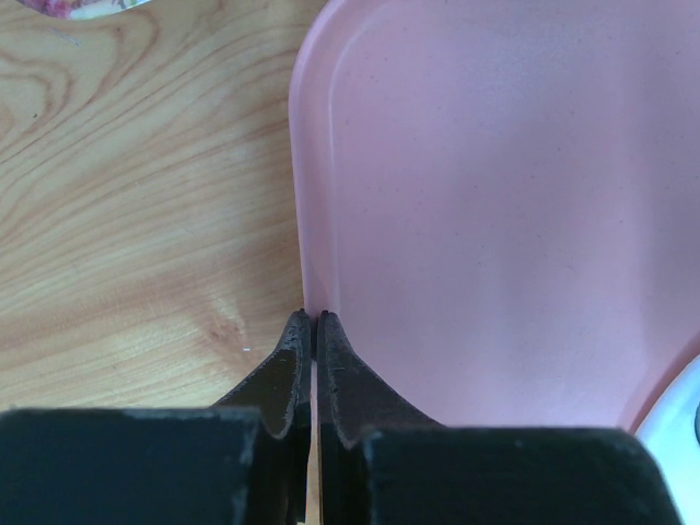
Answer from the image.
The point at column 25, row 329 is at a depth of 160 millimetres.
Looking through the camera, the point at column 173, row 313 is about 157 millimetres away.
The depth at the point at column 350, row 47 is 121 millimetres.
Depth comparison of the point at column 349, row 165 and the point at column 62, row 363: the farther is the point at column 62, row 363.
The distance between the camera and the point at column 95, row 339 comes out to 162 millimetres.
